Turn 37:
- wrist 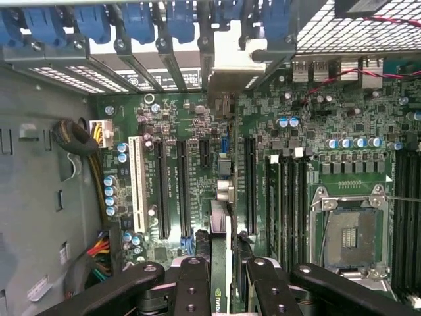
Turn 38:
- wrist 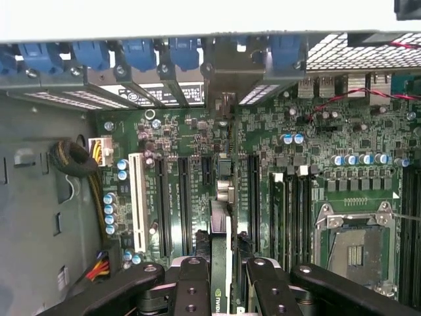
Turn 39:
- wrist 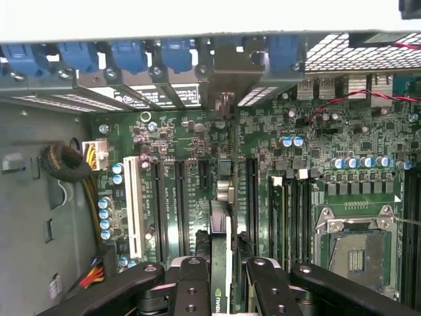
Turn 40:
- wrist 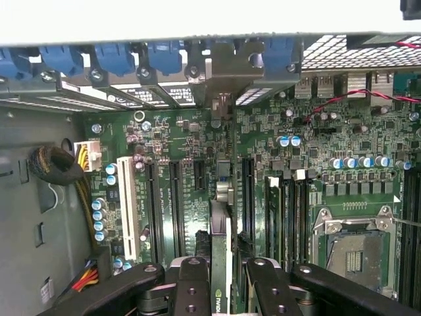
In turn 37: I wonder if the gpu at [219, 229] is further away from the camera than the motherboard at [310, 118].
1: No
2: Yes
1

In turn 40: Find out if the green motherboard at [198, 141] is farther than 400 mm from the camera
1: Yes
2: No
2

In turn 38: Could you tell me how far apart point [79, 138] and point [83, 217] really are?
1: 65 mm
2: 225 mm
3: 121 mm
1

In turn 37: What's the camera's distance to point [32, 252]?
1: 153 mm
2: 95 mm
1

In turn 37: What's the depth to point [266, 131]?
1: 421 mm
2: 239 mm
2

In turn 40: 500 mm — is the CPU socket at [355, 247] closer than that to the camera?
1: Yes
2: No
1

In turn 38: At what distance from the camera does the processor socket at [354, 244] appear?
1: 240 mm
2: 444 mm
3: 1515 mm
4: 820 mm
1

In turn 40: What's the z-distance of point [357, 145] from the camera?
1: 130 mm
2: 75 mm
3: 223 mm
3

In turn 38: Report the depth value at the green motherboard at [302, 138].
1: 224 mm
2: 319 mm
1

